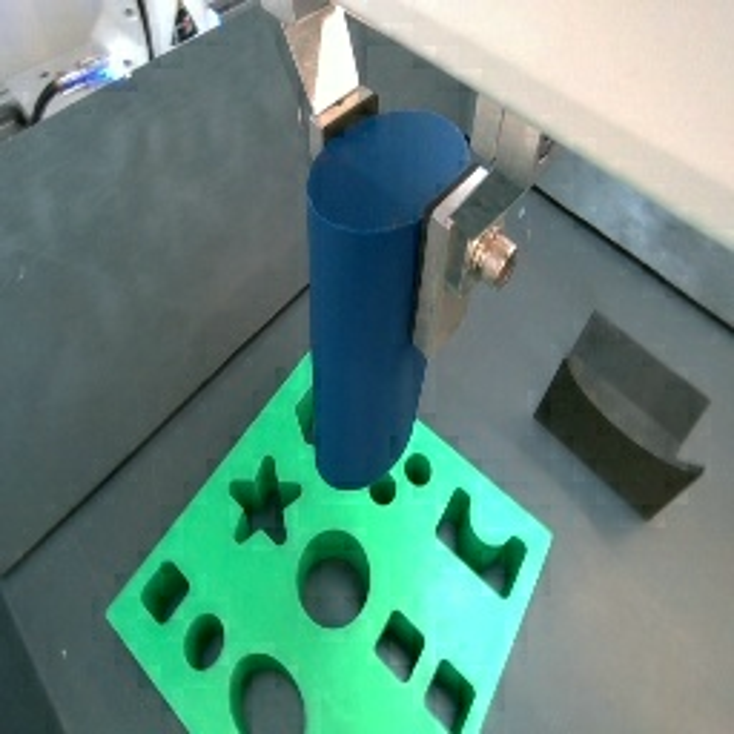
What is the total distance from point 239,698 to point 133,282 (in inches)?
10.55

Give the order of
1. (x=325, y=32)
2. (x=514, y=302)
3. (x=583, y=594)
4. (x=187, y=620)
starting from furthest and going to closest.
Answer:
(x=514, y=302) > (x=583, y=594) > (x=187, y=620) > (x=325, y=32)

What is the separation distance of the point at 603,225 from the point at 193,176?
1.585 ft

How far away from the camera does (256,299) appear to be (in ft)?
1.55

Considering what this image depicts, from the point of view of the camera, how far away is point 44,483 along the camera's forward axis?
1.194ft

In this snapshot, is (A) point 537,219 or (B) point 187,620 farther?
(A) point 537,219

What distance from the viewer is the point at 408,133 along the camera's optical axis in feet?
0.43

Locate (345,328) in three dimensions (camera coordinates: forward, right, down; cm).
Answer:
(13.1, -0.4, -0.9)

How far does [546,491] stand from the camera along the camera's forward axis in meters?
0.41

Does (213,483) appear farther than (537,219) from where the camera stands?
No

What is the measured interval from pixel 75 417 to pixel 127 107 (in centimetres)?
19.7

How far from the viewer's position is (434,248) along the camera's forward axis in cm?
11.0

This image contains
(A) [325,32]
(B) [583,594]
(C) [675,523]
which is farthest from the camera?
(C) [675,523]

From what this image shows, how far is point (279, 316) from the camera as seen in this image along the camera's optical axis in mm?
487

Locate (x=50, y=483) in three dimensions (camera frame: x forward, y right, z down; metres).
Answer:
(0.367, -0.254, 0.070)

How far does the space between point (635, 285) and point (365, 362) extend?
514 mm

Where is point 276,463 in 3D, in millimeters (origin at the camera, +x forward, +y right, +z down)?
(357, -65, 55)

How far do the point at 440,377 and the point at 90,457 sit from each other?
1.076ft

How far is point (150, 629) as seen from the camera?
300 mm

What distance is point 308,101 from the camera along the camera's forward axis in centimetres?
12.3

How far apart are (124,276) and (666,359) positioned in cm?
54.5

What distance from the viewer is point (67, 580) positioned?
0.36m
